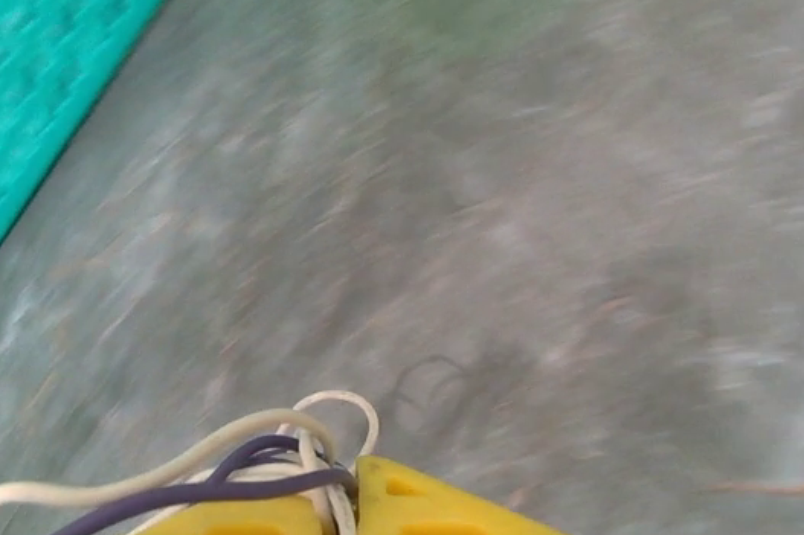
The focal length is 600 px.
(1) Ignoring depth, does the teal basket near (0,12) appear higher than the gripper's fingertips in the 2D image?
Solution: yes
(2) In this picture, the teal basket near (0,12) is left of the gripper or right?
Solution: left
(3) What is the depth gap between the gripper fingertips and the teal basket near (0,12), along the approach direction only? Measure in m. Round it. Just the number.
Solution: 0.08
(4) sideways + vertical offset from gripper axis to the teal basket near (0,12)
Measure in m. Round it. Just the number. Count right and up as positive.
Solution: (-0.08, 0.06)
